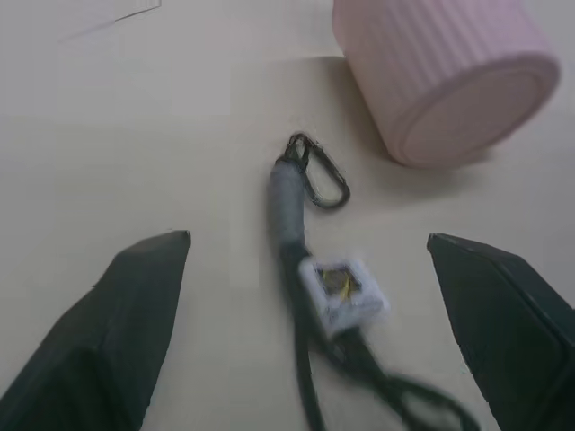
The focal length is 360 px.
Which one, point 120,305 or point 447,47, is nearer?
point 120,305

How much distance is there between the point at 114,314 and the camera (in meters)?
0.060

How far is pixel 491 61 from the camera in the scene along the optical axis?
0.469 feet

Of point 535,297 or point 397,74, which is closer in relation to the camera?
point 535,297

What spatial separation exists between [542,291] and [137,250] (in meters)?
0.081

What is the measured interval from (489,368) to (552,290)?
2.0 centimetres

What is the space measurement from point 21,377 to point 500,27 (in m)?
0.191

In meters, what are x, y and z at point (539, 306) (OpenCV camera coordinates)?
(0.044, 0.016, 0.061)

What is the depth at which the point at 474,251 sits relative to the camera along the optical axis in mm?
78

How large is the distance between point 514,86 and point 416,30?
1.99 inches

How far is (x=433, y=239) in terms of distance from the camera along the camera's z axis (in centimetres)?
9.8

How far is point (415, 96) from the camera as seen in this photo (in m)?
0.156

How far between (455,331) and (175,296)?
0.069 meters

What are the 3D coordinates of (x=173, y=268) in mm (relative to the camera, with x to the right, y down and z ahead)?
(-28, 13, 86)

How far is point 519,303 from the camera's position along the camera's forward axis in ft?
0.209

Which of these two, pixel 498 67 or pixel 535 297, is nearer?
pixel 535 297

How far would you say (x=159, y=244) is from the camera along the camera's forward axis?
0.269 ft

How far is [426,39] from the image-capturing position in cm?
15.5

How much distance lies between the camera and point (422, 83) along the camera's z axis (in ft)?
0.506

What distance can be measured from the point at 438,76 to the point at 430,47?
0.60 inches

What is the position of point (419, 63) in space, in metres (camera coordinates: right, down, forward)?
(0.058, -0.068, 0.156)
